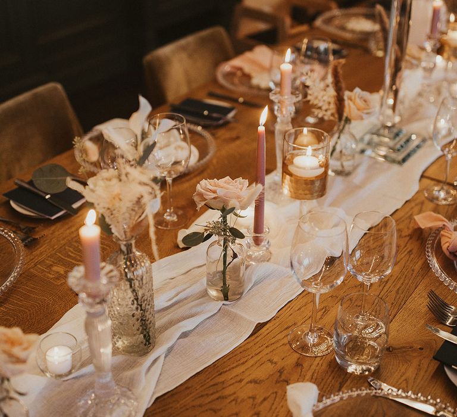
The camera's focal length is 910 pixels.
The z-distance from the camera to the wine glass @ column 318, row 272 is 1.23 metres.
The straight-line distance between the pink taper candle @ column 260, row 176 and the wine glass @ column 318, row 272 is 0.20 metres.
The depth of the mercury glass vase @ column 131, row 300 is 1.21 metres.
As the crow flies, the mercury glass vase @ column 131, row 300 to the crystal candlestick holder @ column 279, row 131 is 0.54 metres.
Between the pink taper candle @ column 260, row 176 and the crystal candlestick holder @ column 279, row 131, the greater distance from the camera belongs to the crystal candlestick holder.
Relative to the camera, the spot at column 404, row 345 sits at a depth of 1.28 metres.
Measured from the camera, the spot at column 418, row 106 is 1.98 metres away.
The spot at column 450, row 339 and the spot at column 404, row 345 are 0.06 metres apart.
